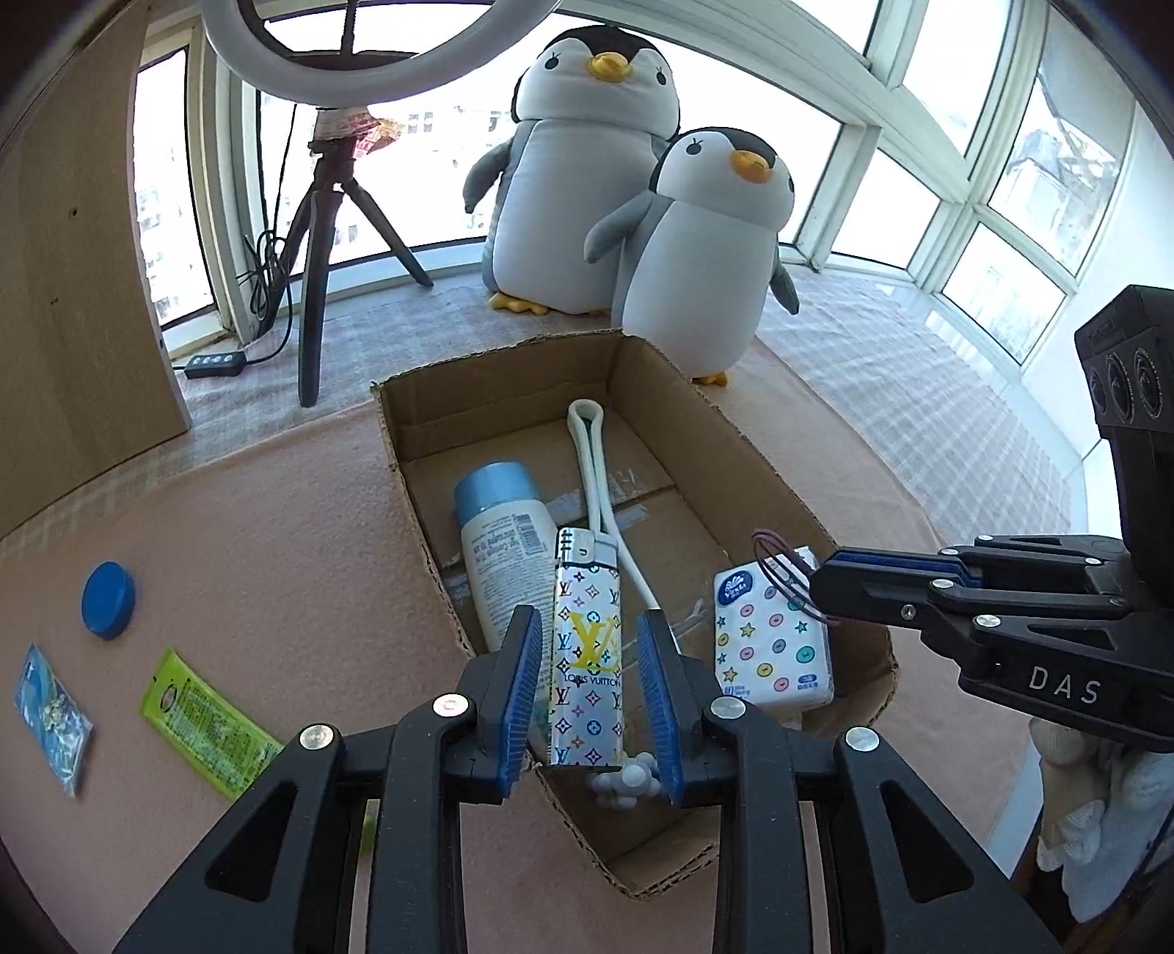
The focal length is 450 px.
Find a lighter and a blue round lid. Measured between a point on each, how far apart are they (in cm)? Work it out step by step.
Lighter: pixel (577, 680), depth: about 14.9 cm
Blue round lid: pixel (503, 481), depth: about 22.0 cm
Difference in the image plane: about 8.1 cm
Depth difference = 22.0 - 14.9 = 7.1 cm
Total distance = sqrt(difference in the image plane^2 + depth difference^2) = sqrt(8.1^2 + 7.1^2) = 10.8 cm
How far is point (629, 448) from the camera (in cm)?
29.4
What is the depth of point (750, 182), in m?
0.23
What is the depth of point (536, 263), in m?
0.35
